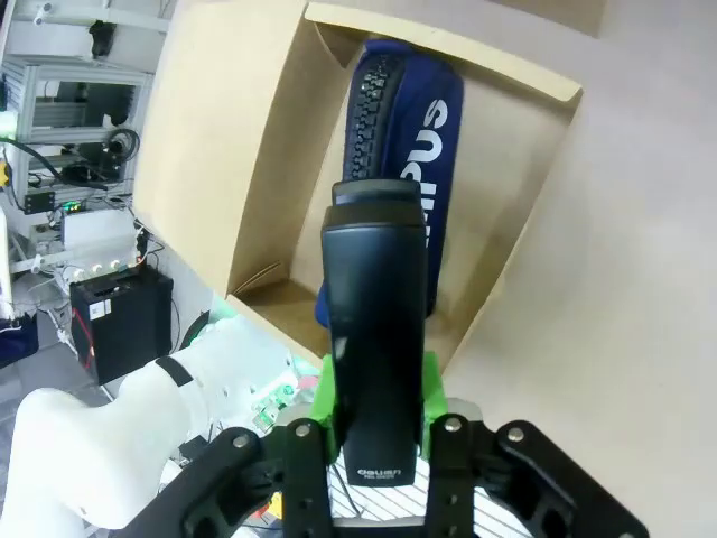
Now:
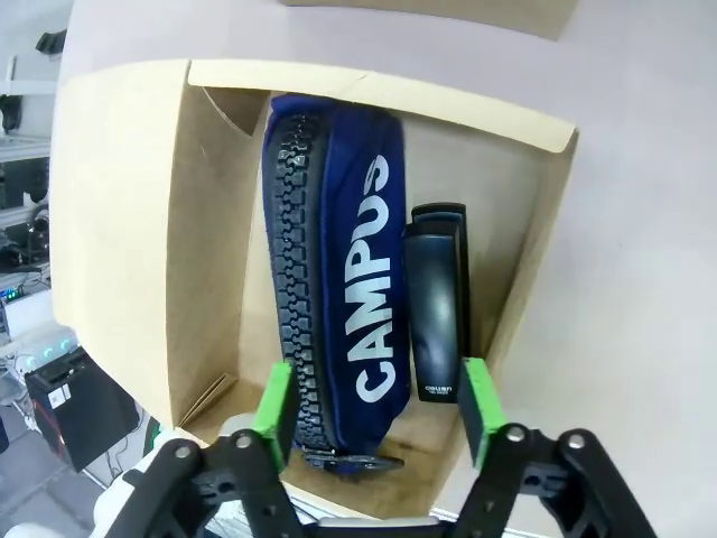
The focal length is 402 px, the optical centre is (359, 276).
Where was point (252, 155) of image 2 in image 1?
[342, 84]
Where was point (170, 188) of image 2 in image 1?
[275, 94]
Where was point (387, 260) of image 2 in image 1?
[434, 186]
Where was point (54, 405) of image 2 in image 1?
[93, 316]
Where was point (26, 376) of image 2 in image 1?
[71, 285]
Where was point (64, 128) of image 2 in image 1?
[182, 43]
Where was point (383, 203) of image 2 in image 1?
[439, 139]
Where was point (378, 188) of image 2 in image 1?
[436, 126]
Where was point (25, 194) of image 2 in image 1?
[105, 116]
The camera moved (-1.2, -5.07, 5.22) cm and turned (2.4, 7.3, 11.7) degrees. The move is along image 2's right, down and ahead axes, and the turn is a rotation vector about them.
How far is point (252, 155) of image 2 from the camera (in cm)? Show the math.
In image 1: (342, 84)
Lens distortion: too large to triangulate
Depth ~ 25.6 cm
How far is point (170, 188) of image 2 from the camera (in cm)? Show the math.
In image 1: (275, 94)
Lens distortion: too large to triangulate
Depth ~ 19.9 cm
